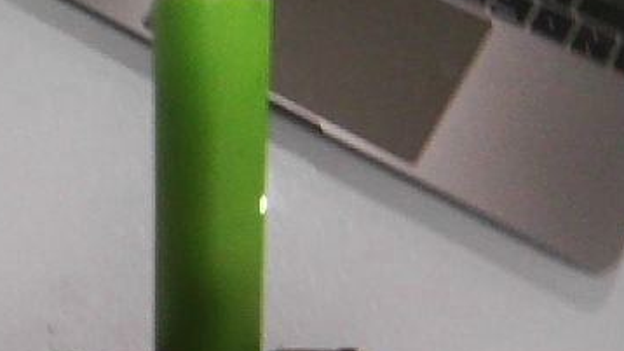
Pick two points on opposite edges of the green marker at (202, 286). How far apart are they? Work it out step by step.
Actual size: about 1.3 cm
Edges: (156, 286), (262, 286)
Size in pixels = 262 - 156 = 106 px
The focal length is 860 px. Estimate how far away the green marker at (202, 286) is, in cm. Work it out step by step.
Distance = focal length * actual size / size in pixels = 860 * 1.3 / 106 = 10.5 cm
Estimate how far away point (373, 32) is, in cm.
39.2
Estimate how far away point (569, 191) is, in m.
0.353
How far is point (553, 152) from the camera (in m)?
0.361
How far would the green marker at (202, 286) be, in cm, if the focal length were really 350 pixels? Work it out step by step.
Distance = focal length * actual size / size in pixels = 350 * 1.3 / 106 = 4.3 cm
